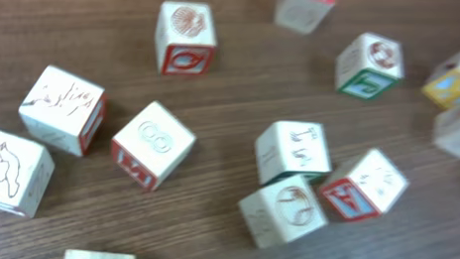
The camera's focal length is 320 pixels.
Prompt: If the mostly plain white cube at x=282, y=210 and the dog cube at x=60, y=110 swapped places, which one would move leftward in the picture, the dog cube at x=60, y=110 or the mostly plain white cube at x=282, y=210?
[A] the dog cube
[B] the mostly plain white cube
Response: B

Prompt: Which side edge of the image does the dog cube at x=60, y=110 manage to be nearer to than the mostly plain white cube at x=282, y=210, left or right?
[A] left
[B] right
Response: A

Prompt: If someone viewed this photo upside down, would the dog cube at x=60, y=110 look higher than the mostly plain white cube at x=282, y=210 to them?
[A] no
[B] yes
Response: A

